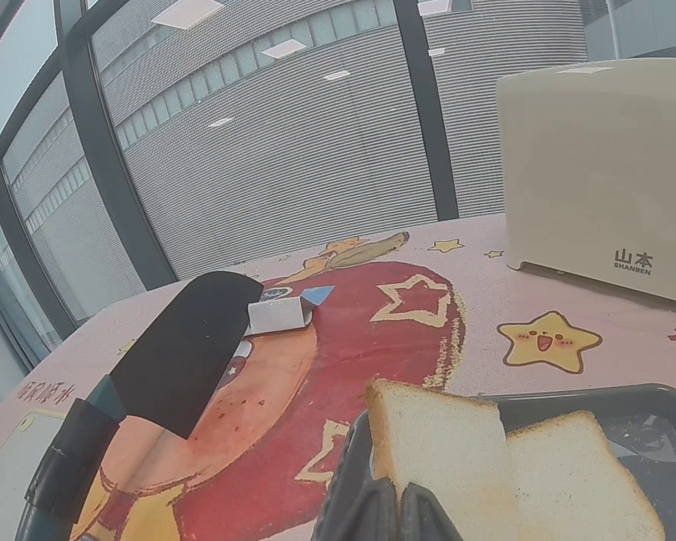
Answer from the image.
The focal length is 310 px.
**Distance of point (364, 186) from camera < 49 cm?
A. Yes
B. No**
B

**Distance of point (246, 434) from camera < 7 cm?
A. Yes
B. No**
B

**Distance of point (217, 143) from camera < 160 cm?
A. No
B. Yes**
B

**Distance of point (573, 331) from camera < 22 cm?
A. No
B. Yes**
B

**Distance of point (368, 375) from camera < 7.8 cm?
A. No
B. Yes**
A

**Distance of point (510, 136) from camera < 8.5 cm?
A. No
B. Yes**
A

